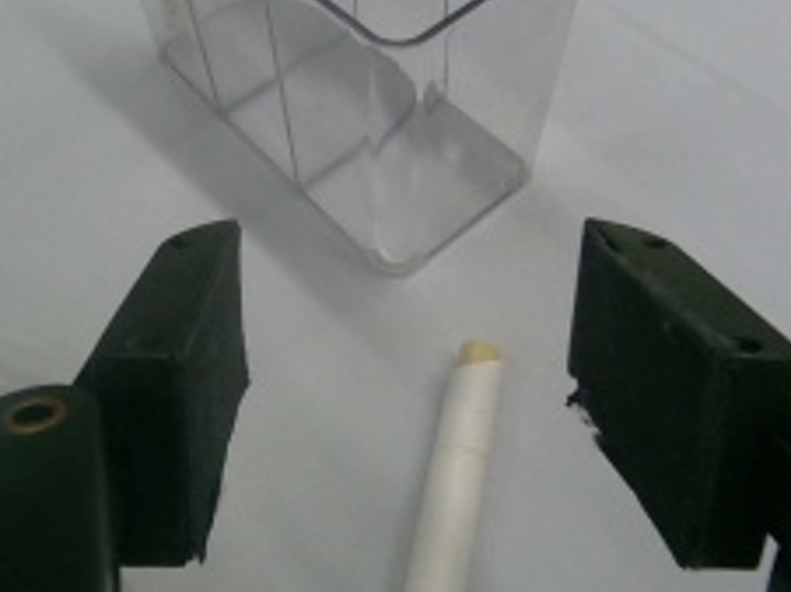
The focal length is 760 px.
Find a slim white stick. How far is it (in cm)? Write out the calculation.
Position in the image: (449, 509)
Endpoints: (423, 497), (478, 507)
Span in the image = √((478 − 423)² + (507 − 497)²) = 56 px
True span ≈ 1.2 cm
Depth = focal length × true span ÷ span in the image = 760 × 1.2 ÷ 56 = 16.3 cm
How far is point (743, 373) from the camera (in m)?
0.069
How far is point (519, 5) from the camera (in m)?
0.154
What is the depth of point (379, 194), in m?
0.184
